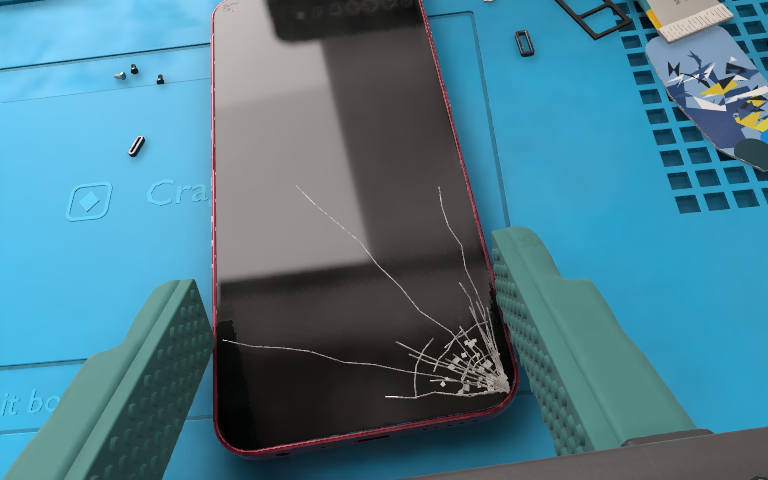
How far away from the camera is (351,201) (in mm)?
171

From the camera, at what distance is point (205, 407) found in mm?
157

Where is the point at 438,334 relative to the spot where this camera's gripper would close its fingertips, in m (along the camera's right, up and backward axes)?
(0.023, -0.011, 0.002)

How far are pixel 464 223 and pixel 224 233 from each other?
0.223 ft

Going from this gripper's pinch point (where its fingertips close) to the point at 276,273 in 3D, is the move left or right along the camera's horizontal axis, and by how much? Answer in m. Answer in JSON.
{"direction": "left", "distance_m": 0.020}

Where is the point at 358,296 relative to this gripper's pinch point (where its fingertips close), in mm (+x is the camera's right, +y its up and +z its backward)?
(2, -3, -5)

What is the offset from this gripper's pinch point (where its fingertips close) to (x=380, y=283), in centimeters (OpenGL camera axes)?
(0.8, 0.1, -0.6)

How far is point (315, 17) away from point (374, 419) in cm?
14.0

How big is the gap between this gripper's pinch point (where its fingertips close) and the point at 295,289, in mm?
17

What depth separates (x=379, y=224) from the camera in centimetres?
16.7

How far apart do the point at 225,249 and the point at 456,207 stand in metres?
0.066

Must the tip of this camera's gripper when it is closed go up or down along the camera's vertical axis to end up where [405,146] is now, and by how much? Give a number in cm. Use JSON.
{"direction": "up", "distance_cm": 4.0}

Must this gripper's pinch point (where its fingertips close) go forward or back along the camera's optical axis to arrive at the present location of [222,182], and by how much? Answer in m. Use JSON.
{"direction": "forward", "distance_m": 0.028}

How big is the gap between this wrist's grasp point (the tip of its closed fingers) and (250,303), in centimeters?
2.8

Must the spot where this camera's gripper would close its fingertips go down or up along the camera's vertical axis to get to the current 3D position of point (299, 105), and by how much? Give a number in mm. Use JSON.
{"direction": "up", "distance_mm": 55}

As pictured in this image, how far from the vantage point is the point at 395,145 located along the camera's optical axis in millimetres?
179

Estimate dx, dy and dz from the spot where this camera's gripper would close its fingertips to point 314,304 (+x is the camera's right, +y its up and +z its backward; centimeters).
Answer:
(-0.9, -0.5, -0.6)

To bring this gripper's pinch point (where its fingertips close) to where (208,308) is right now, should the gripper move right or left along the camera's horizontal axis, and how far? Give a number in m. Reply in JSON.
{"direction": "left", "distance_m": 0.041}

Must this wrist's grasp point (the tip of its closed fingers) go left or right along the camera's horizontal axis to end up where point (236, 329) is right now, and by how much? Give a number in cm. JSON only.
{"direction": "left", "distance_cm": 3.0}

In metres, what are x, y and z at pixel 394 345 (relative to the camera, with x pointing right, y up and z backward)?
(0.003, -0.026, -0.149)
